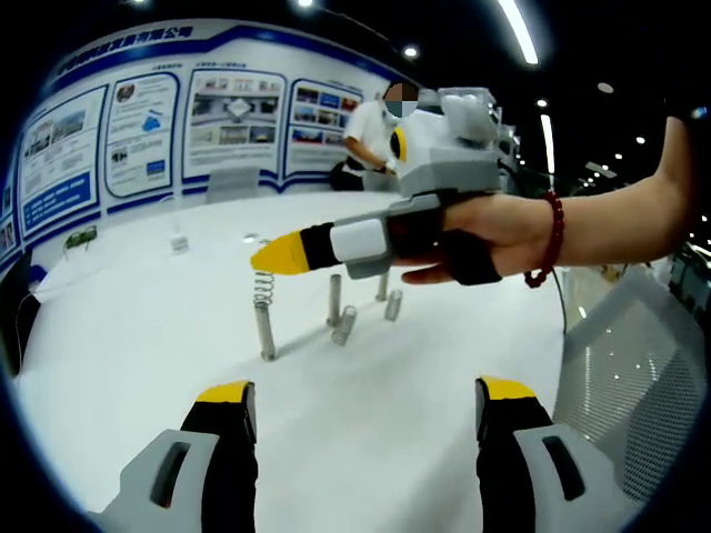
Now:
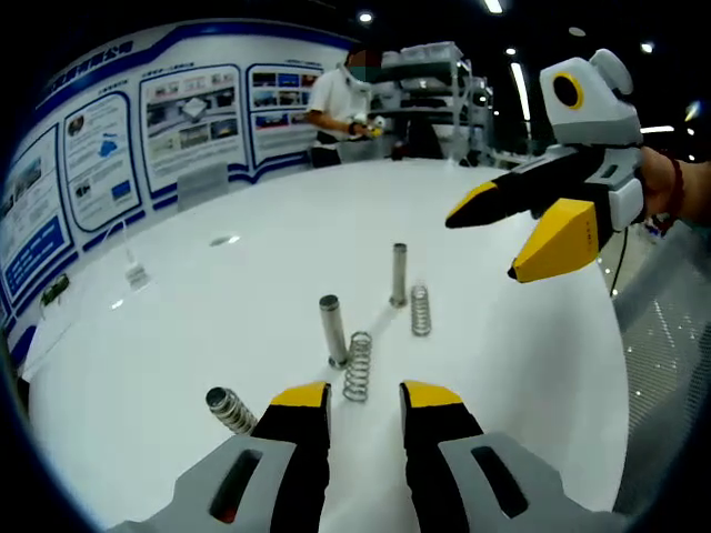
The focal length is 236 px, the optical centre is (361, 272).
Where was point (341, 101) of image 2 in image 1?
[375, 133]
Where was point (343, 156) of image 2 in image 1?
[367, 184]
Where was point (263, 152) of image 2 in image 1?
[294, 165]
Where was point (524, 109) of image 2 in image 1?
[549, 161]
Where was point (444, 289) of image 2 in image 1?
[417, 297]
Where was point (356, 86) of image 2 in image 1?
[390, 120]
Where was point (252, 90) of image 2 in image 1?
[295, 103]
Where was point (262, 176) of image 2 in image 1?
[289, 187]
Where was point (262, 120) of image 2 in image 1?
[299, 134]
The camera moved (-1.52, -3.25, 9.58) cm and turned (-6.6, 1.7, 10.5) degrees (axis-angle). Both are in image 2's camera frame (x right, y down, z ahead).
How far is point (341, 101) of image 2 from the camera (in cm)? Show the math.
Match in image 1: (375, 133)
Lens distortion: too large to triangulate
Depth ≈ 118.5 cm
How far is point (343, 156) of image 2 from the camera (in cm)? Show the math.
Match in image 1: (367, 184)
Lens distortion: too large to triangulate
Depth ≈ 135.2 cm
